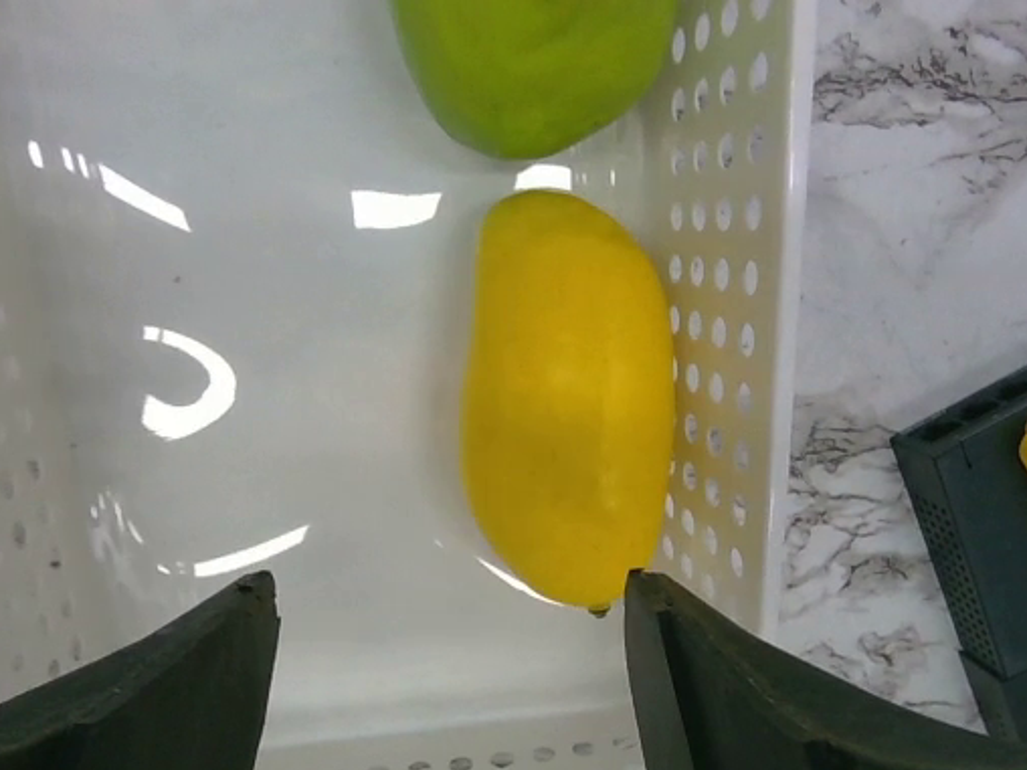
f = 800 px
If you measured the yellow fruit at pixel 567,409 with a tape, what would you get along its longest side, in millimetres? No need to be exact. 111
